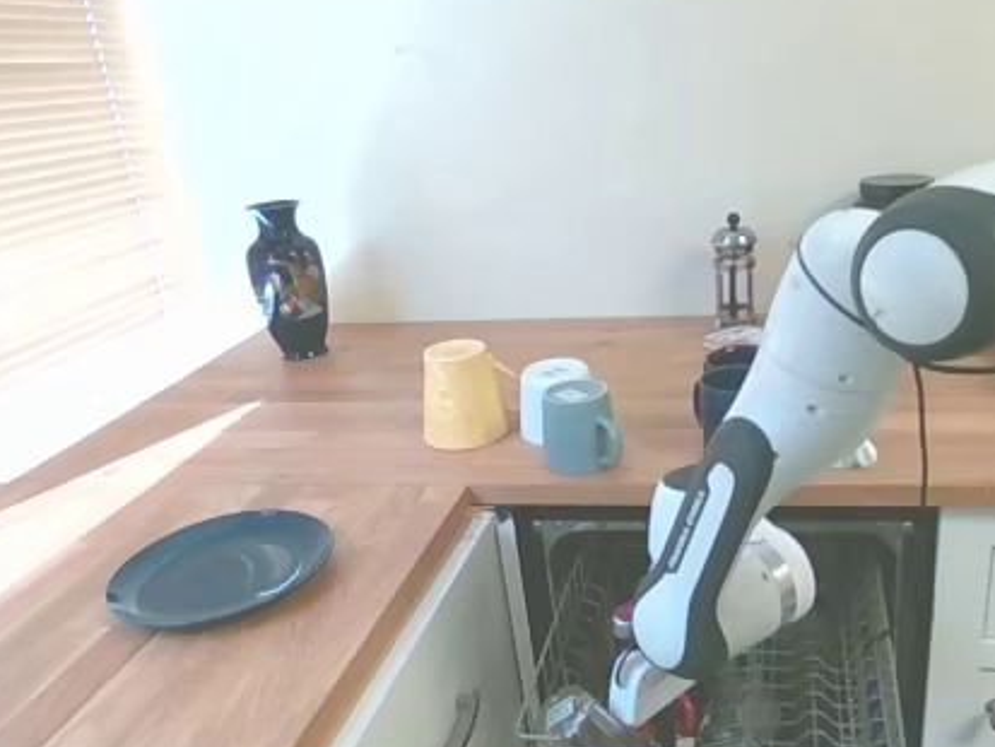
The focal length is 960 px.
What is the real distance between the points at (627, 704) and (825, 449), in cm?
36.5
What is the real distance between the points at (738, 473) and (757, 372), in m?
0.08
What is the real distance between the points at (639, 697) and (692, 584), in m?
0.21
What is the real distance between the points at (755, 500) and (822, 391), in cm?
9.7
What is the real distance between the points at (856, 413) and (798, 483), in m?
0.07
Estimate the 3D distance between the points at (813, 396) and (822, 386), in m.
0.01
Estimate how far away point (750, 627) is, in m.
0.81
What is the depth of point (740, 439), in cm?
73.3
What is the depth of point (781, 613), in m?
0.84
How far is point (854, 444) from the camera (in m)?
0.75
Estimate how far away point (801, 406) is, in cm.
71.8
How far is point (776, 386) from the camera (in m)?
0.73
